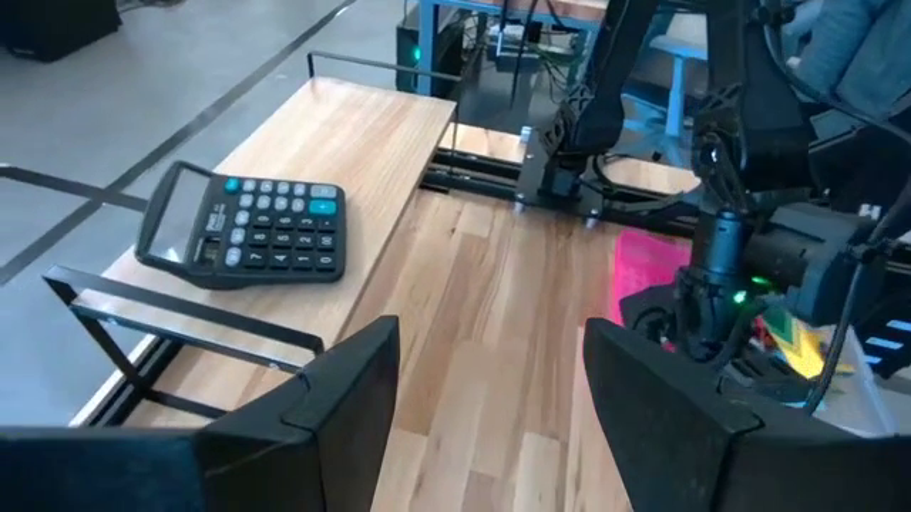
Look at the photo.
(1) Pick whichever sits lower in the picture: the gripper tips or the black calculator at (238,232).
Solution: In the picture, the gripper tips appear lower than the black calculator at (238,232).
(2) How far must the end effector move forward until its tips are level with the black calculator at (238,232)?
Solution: The black calculator at (238,232) lies ahead of the gripper tips, along the gripper axis, by 25.3 centimeters.
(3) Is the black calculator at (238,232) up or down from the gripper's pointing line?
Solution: In the gripper's frame, pointing straight at the black calculator at (238,232) requires the gripper to move down.
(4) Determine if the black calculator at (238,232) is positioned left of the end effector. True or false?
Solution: True
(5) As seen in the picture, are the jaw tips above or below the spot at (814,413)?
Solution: The jaw tips appear above the spot at (814,413) in the picture.
